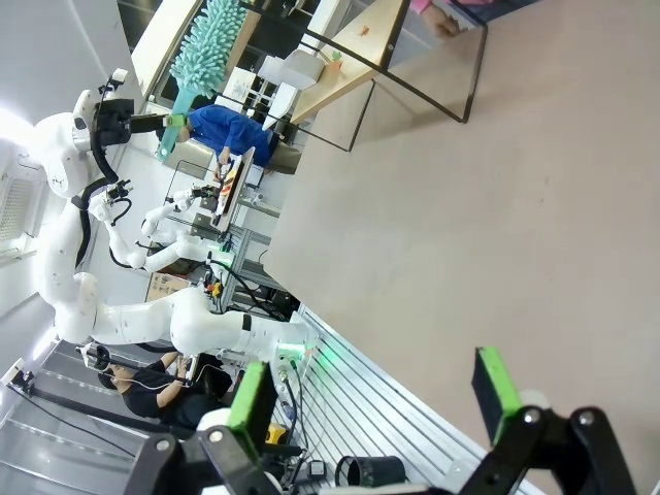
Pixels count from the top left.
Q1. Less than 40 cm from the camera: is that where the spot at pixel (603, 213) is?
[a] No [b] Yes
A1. [b] Yes

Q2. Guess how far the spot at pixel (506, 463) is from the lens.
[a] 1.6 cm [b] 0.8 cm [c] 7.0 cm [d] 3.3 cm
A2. [c] 7.0 cm

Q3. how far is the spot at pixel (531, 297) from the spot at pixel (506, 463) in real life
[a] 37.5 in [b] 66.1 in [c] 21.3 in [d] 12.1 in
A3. [d] 12.1 in

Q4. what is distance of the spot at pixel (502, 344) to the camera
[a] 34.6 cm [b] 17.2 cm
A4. [a] 34.6 cm

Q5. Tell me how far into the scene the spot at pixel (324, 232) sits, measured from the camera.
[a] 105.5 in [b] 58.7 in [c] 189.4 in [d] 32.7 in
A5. [d] 32.7 in

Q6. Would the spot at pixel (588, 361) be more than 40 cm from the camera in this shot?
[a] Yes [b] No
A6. [b] No

